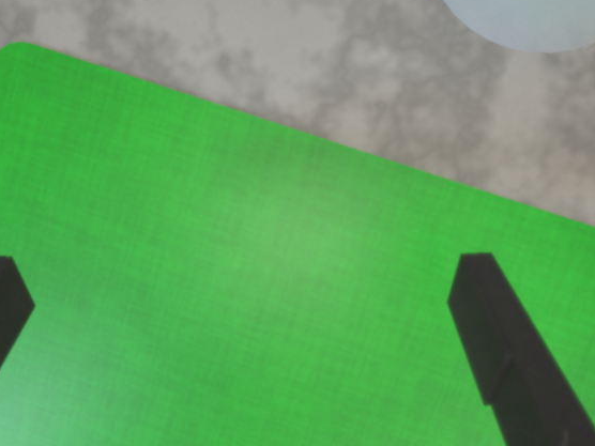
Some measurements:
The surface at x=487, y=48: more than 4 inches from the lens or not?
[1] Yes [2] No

1

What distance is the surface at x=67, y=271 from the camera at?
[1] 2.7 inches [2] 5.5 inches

2

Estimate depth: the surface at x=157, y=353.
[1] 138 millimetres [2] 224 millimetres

1

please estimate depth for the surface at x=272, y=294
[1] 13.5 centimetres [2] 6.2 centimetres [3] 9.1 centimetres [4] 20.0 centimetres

1

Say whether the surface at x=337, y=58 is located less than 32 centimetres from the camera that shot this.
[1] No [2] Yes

2

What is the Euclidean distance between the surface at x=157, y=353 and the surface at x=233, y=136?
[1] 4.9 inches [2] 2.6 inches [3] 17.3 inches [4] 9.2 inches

2

